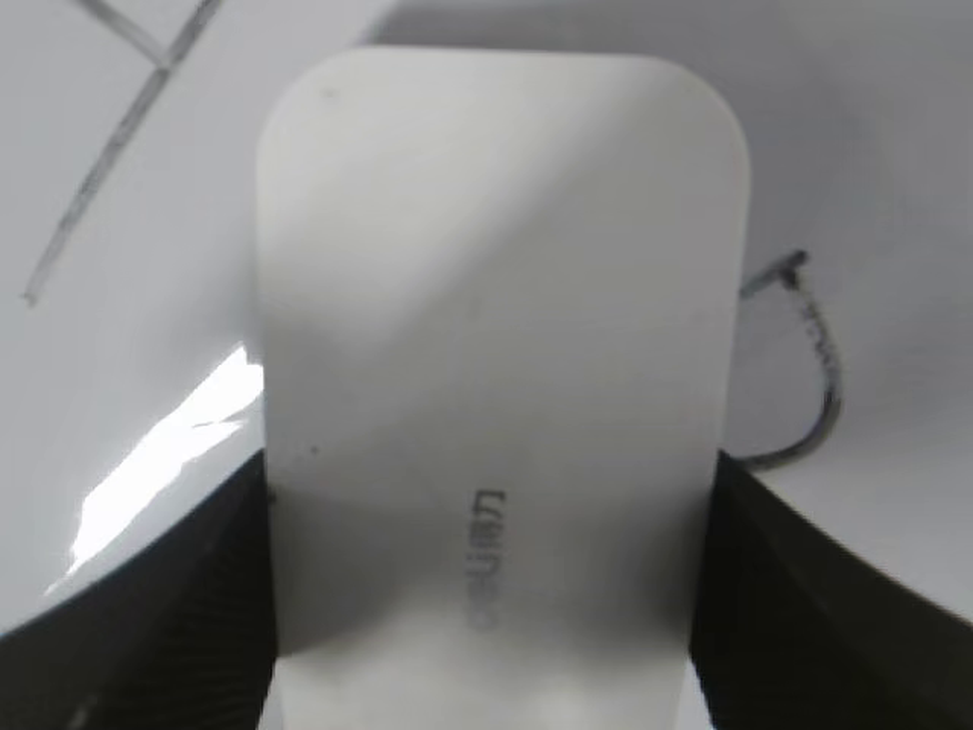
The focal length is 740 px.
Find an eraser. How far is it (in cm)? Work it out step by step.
Location: (494, 349)
Edge pixels: (266, 387), (725, 387)
Span in the image = 725 − 266 = 459 px
Actual span ≈ 6.0 cm
Distance from the camera = focal length × actual span / span in the image = 740 × 6.0 / 459 = 9.7 cm
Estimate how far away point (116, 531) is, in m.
0.160
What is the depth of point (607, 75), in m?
0.090
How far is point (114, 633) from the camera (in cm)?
7.0
